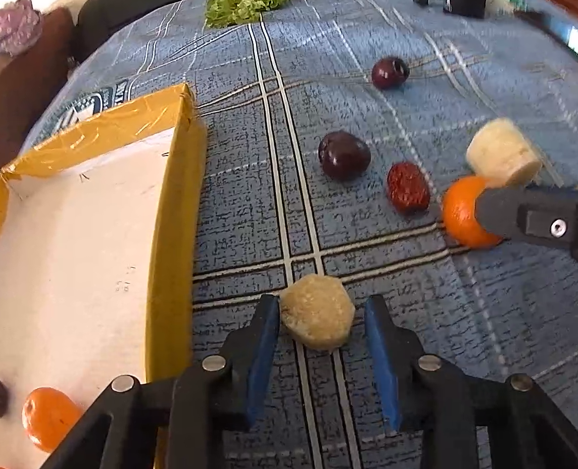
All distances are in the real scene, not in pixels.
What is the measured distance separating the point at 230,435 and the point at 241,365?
0.189ft

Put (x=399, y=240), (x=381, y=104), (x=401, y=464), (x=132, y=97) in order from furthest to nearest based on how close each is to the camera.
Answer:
(x=132, y=97)
(x=381, y=104)
(x=399, y=240)
(x=401, y=464)

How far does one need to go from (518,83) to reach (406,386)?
0.248 meters

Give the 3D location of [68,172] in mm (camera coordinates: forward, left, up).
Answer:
(222, 198, 52)

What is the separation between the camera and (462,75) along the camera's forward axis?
7.79 inches

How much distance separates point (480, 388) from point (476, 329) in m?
0.056

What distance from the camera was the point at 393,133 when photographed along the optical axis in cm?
17.8

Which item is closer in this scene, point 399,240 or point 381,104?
point 399,240

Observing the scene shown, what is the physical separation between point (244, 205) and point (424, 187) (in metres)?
0.095

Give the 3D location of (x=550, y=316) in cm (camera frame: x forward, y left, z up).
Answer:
(10.2, -11.9, -4.0)

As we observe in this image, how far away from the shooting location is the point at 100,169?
0.710 feet

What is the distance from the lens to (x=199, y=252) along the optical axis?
0.521 feet

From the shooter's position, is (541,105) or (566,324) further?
(541,105)

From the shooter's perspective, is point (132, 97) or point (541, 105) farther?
point (132, 97)

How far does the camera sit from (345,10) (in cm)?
30.5

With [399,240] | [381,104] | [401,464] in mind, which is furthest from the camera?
[381,104]

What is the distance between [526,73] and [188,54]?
0.345m

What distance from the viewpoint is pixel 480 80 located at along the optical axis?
191mm

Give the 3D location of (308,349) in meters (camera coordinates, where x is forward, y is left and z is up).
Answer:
(0.123, -0.007, -0.048)

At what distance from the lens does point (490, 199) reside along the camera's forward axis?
0.328ft

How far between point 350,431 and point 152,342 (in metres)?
0.079

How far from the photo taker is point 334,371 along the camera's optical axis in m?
0.116

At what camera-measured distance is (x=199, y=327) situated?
0.449ft
